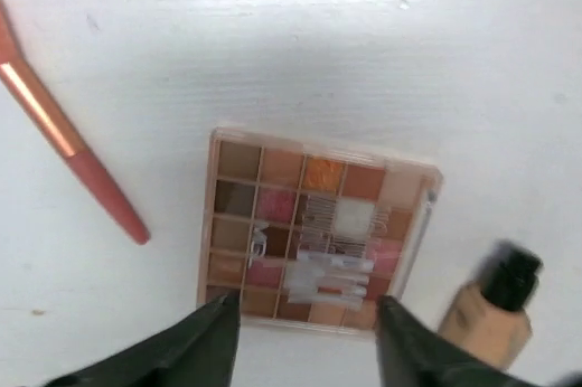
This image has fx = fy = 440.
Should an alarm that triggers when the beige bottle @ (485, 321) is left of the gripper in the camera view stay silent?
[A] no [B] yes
B
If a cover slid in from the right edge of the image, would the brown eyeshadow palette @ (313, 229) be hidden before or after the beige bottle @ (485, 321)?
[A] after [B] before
A
